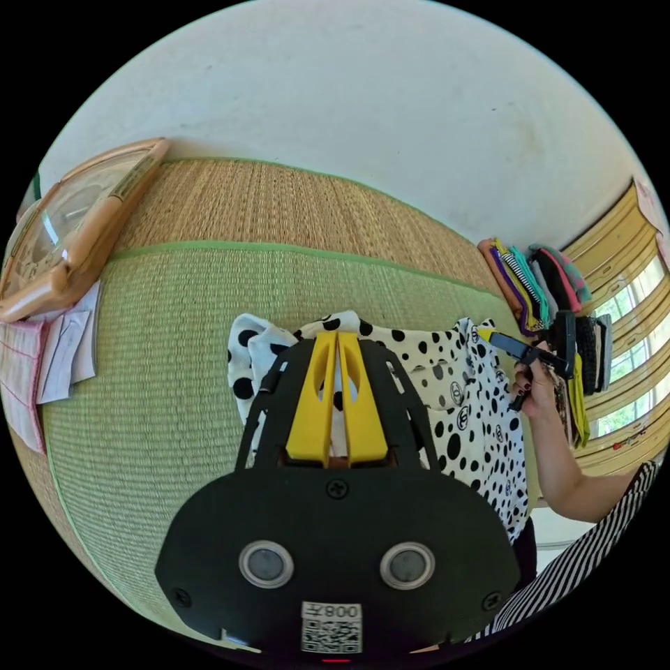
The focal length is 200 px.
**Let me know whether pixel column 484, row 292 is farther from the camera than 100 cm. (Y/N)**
N

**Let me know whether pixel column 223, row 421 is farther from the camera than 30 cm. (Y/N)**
N

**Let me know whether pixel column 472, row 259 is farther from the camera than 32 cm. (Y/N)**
Y

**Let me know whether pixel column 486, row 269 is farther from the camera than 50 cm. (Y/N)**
Y

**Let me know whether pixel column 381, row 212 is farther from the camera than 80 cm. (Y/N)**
N

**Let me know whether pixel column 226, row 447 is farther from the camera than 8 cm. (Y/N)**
Y

